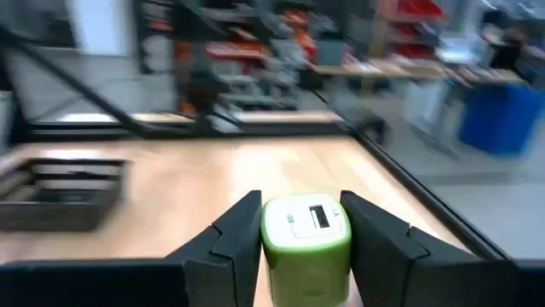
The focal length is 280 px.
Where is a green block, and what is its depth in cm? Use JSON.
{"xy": [307, 232], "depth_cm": 8.8}
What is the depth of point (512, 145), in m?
2.56
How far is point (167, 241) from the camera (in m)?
0.34
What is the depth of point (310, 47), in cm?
213.3
